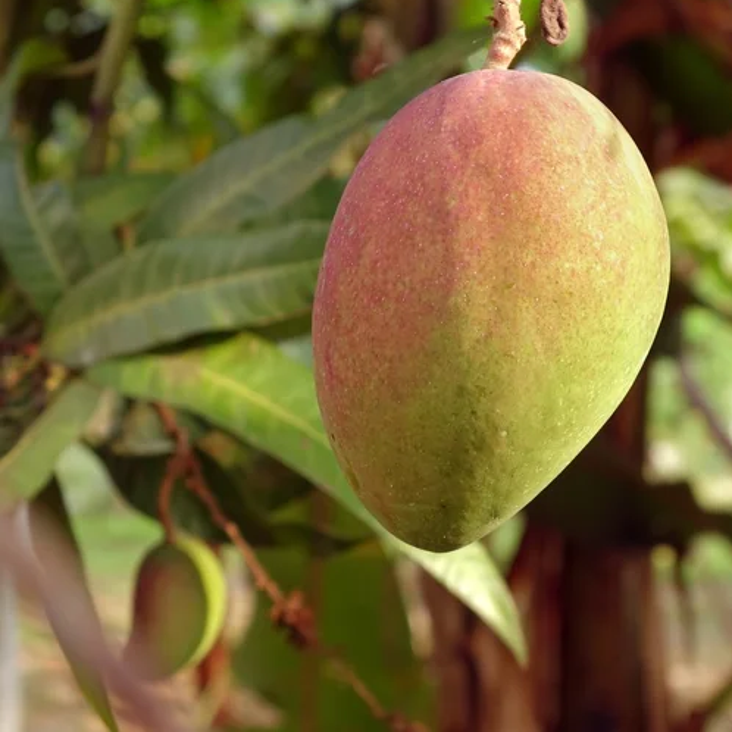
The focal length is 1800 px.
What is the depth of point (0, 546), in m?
0.291
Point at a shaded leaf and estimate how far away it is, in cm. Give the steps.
Pixel: (302, 444)
Opposite edges: (146, 356), (525, 647)
Size in pixels = sqrt((525 - 146)^2 + (647 - 356)^2) = 478 px
Real size ≈ 13.0 cm
Distance from the camera = focal length * real size / size in pixels = 1800 * 13.0 / 478 = 49.0 cm
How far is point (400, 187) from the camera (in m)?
0.365
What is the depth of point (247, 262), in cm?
50.1
